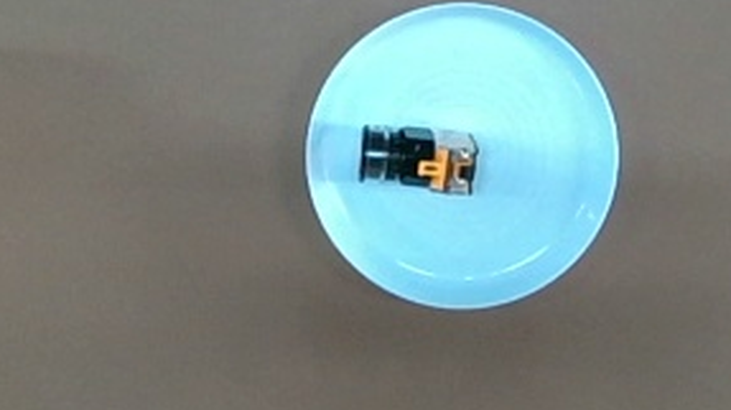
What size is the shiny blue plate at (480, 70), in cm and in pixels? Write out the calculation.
Physical size ≈ 18.5 cm
Opposite edges: (306, 155), (617, 155)
Size in the image = 617 - 306 = 311 px
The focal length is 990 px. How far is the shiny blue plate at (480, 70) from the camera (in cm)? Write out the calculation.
Depth = focal length × physical size / size in the image = 990 × 18.5 / 311 = 58.9 cm
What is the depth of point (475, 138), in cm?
60.1
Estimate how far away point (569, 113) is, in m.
0.596
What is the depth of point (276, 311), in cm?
62.5
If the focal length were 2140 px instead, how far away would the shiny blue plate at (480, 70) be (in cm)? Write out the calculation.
Depth = focal length × physical size / size in the image = 2140 × 18.5 / 311 = 127.3 cm
